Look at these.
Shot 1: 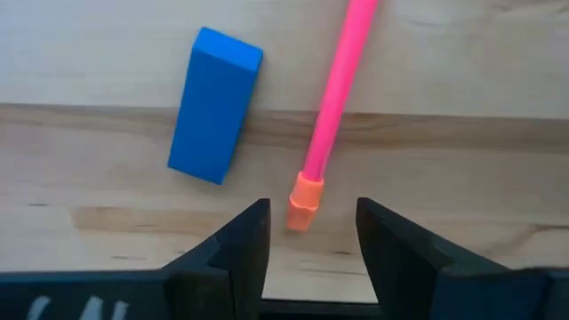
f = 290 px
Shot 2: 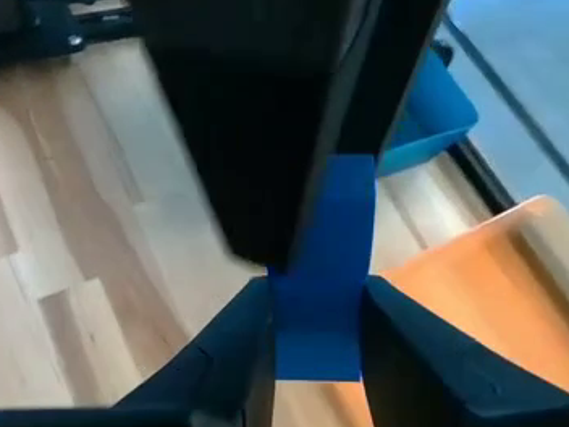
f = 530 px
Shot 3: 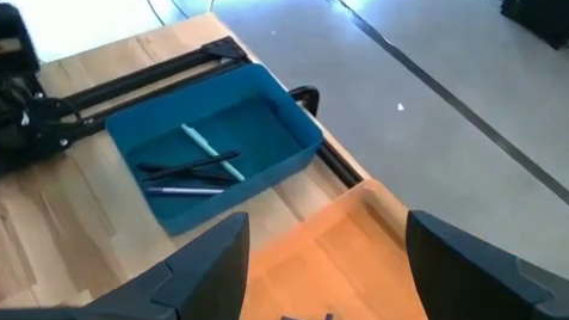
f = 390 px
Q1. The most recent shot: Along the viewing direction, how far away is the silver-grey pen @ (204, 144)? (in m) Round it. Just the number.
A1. 0.60

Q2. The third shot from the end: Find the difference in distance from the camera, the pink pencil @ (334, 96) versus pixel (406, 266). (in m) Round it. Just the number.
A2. 0.02

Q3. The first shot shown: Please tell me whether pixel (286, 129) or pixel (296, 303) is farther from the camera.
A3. pixel (296, 303)

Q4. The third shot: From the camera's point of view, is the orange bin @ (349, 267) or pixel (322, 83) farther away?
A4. pixel (322, 83)

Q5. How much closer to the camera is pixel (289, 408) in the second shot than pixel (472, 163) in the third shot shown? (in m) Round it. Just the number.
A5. 1.38

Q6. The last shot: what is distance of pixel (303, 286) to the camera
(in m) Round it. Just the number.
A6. 0.49

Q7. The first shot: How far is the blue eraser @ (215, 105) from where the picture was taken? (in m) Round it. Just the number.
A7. 0.09

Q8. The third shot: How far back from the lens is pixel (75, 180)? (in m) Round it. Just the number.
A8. 0.55

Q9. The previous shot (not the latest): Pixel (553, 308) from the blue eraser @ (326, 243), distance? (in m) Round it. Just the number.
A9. 0.47

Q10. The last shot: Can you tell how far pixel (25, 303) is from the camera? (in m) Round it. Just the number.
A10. 0.45

